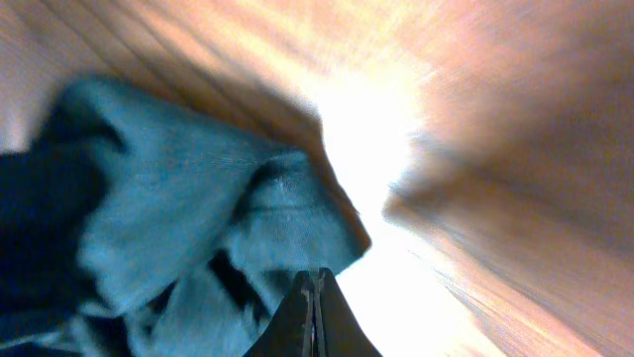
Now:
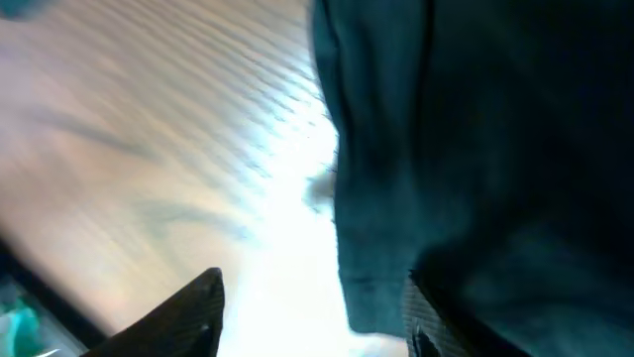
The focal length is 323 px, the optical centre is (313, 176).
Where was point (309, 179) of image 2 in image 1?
out of view
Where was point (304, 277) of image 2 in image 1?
out of view
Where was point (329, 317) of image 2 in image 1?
out of view
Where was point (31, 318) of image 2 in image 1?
out of view
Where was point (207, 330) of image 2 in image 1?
on the gripper
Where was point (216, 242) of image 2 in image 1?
out of view
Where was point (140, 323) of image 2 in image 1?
on the gripper
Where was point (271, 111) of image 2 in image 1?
out of view
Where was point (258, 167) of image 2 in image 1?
out of view
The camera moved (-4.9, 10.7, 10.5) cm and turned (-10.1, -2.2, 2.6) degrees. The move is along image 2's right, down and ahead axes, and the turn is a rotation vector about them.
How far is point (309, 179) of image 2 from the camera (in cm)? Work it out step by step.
In image 1: out of view, so can't triangulate
Depth ≈ 10.8 cm
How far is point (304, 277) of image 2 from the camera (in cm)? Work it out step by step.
In image 1: out of view, so can't triangulate
Depth ≈ 12.8 cm
